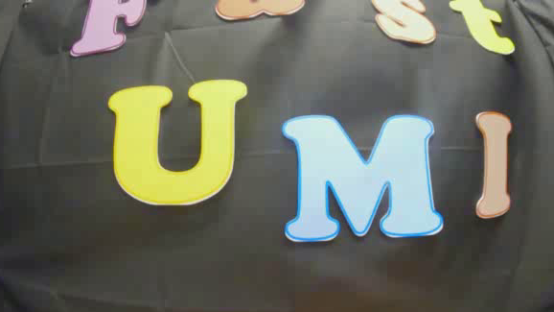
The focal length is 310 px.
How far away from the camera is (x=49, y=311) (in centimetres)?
58.6

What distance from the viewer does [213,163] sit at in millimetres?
742

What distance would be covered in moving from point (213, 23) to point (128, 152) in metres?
0.526

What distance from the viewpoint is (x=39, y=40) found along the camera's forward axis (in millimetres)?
826

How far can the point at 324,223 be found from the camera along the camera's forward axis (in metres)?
0.711

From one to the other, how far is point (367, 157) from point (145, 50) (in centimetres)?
73.6

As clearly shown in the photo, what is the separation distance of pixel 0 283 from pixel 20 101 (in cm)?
68.6

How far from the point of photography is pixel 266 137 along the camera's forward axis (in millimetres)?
764

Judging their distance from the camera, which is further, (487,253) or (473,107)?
(473,107)

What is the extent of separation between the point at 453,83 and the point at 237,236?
84.3 centimetres

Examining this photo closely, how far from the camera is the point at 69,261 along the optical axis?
0.633m

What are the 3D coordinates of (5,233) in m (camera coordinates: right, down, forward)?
(-0.818, 0.230, 0.626)

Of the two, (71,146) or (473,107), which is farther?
(473,107)

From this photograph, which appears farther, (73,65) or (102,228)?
(73,65)

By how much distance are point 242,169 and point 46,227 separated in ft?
1.911

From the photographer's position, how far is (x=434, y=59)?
34.25 inches

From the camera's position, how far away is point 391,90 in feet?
2.720

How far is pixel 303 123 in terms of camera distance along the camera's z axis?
30.41 inches

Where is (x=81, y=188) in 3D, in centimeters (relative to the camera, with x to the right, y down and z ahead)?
(-51.3, 8.2, 68.8)

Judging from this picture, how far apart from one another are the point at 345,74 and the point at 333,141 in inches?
9.42

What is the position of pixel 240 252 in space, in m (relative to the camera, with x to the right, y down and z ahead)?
(-0.086, 0.256, 0.685)
